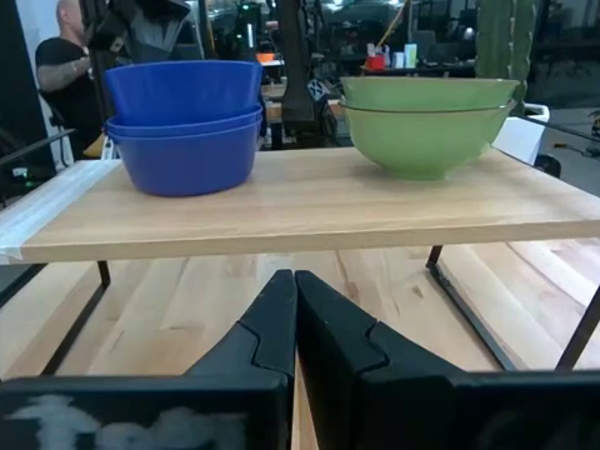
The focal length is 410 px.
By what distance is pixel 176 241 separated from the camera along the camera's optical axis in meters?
0.223

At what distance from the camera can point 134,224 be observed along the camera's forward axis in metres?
0.243

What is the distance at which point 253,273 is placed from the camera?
45.6 cm

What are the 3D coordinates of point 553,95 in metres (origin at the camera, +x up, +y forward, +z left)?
(1.157, 3.813, -2.250)

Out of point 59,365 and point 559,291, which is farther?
point 559,291

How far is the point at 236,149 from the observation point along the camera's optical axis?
0.278 m

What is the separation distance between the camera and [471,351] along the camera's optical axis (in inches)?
13.78

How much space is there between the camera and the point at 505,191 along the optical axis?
0.280 meters

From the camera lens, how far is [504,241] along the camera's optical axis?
0.235 m

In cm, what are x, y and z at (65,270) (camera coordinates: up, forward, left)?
(-5.6, 46.8, 28.5)

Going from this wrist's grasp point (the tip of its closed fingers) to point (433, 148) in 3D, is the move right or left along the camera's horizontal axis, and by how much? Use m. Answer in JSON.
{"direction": "right", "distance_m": 0.083}

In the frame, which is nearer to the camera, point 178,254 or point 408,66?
point 178,254

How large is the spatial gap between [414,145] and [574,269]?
0.308 metres

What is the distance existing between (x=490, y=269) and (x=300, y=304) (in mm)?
429

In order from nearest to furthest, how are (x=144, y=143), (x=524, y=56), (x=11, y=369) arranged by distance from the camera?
(x=144, y=143), (x=11, y=369), (x=524, y=56)

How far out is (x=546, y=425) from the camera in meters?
0.036

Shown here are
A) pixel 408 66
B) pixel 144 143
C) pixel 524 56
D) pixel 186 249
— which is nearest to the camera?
pixel 186 249

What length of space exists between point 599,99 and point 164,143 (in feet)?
15.172

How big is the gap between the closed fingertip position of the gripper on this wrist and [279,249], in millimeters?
119

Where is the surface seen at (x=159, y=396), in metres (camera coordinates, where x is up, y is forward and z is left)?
(-0.014, 0.033, 0.012)

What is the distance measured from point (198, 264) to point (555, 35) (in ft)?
13.925

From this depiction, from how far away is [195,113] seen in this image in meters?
0.286

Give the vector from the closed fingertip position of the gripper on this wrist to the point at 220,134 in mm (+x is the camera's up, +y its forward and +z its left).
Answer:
(79, 154, 53)

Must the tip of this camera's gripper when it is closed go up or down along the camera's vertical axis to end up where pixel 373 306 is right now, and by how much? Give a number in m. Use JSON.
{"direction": "down", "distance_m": 0.062}

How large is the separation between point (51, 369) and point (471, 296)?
39.6 cm

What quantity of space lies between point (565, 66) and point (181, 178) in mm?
4408

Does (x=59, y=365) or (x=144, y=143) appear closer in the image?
(x=144, y=143)
